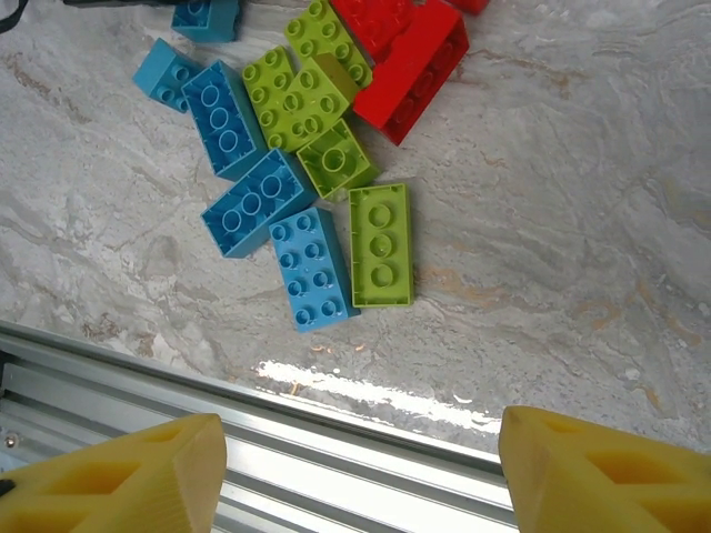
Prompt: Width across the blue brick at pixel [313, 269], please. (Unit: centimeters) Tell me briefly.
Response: Probably around 3.6 centimeters.

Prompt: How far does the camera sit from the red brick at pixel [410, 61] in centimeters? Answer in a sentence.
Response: That's 20.6 centimeters.

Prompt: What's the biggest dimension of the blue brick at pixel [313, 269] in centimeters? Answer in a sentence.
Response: It's about 6.3 centimeters long.

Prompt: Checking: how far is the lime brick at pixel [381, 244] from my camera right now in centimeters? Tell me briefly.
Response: About 23.4 centimeters from the camera.

